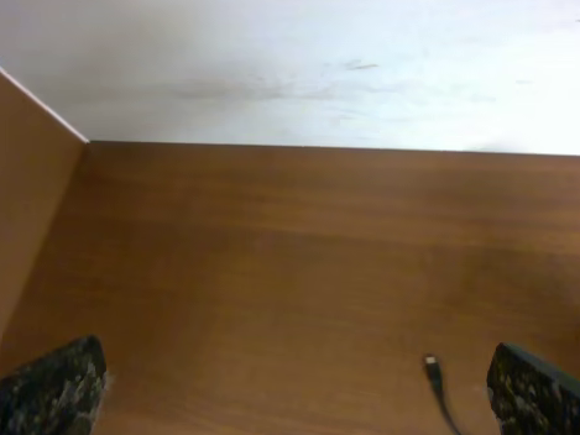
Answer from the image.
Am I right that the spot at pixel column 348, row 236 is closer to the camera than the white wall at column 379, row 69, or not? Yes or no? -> No
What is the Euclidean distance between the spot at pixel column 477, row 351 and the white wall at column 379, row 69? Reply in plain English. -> Roughly 14.1 inches.
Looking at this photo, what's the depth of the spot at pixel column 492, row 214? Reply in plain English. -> About 21.2 inches.
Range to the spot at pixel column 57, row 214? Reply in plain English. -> Depth: 28.0 inches.
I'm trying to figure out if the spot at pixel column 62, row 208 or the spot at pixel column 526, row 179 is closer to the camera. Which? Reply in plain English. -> The spot at pixel column 526, row 179 is closest.
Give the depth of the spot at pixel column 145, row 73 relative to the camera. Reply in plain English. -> Roughly 21.9 inches.
